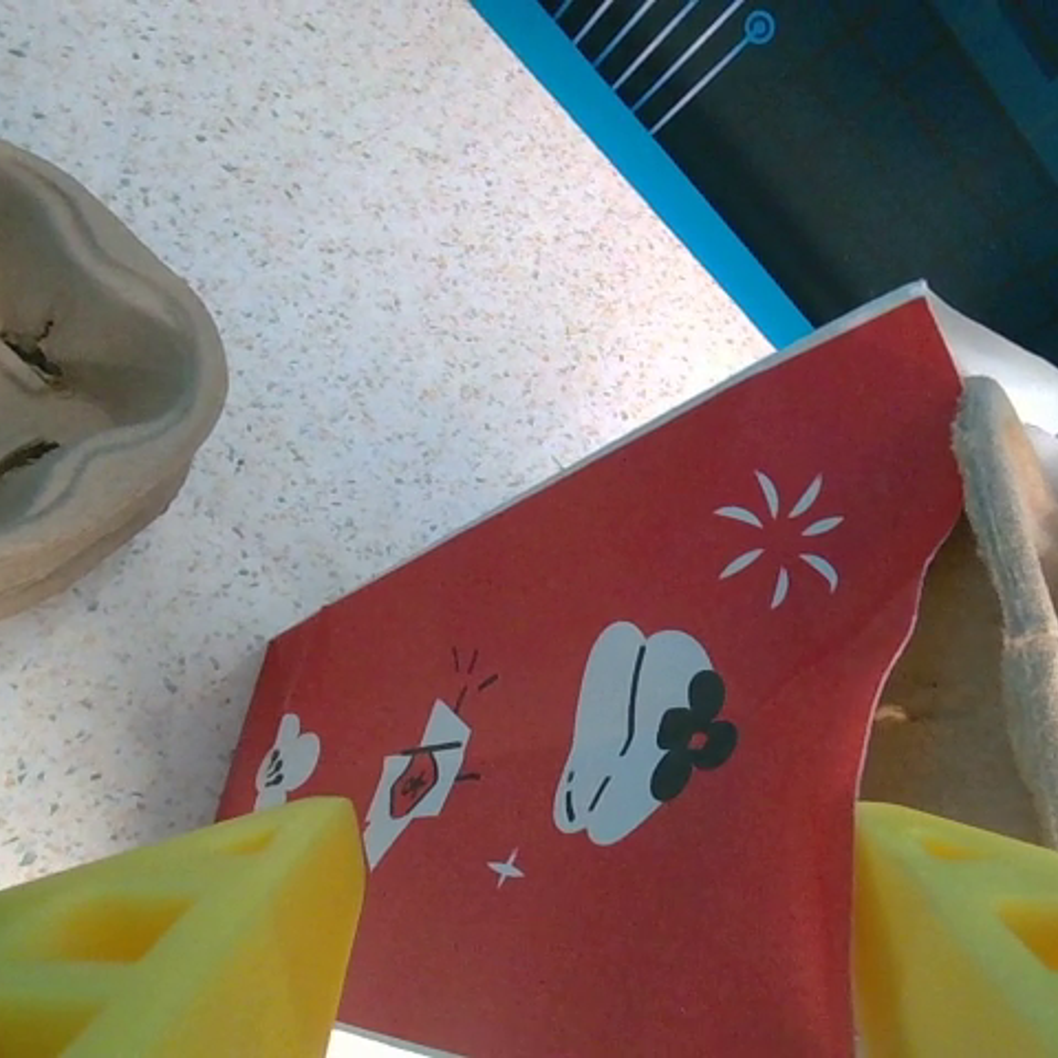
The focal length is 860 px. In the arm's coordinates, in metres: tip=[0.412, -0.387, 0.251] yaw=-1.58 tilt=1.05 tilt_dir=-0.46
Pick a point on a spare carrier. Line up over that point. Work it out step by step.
Spare carrier: at (9, 375)
Where the gripper would land: (145, 884)
Offset right in the image ≈ -0.072 m
Offset up in the image ≈ 0.128 m
Image right, in the arm's axes = (cos(yaw), sin(yaw)) = (cos(-1.58), sin(-1.58)) = (-0.009, -1.000)
Image up, in the arm's axes = (-sin(yaw), cos(yaw)) = (1.000, -0.009)
Move = offset right · image right + offset up · image up = -0.072 · (-0.009, -1.000) + 0.128 · (1.000, -0.009) = (0.129, 0.071) m
New position = tip + move = (0.412, -0.387) + (0.129, 0.071) = (0.541, -0.316) m
Distance to move = √(0.129² + 0.071²) = 0.147 m
Lined up to begin with (within 0.02 m)? 0.147 ≥ 0.02, so no
